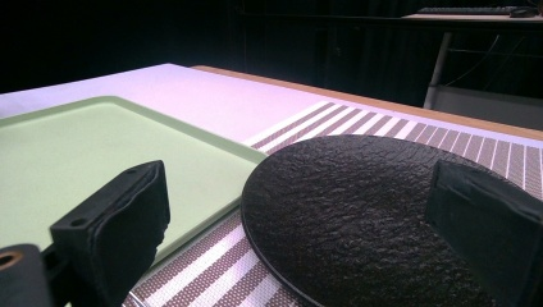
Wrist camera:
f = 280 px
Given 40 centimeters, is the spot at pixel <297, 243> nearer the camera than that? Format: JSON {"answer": true}
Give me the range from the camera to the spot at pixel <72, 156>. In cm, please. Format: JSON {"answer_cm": 30.5}
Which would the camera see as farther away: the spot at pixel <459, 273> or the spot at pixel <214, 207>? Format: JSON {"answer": "spot at pixel <214, 207>"}
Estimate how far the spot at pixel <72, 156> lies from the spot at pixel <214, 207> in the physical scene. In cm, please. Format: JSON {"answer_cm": 19.5}
